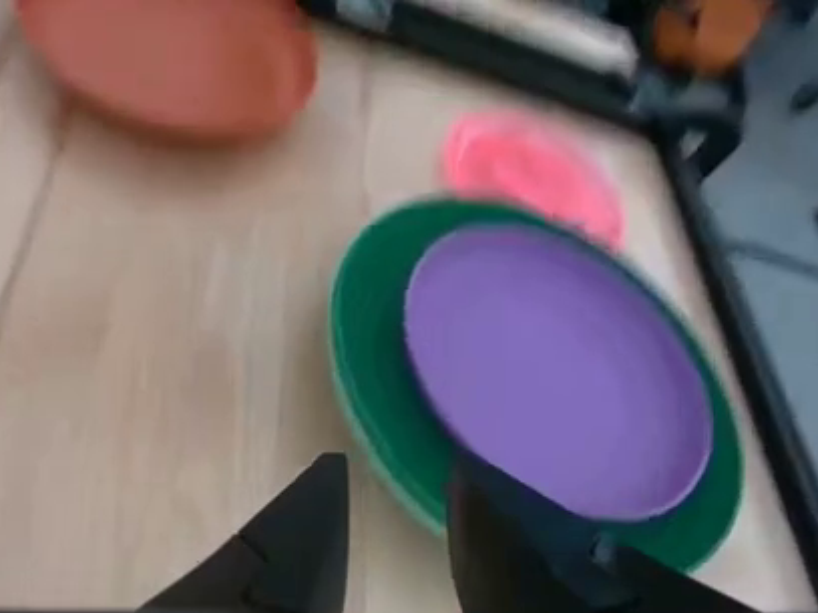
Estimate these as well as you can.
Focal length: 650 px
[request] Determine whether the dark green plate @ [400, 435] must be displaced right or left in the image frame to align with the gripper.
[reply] left
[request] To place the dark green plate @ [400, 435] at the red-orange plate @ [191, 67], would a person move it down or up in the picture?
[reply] up
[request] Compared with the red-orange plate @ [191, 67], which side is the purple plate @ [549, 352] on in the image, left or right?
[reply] right
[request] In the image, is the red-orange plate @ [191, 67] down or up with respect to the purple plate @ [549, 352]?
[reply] up
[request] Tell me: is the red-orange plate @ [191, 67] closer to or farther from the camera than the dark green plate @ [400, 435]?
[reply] farther
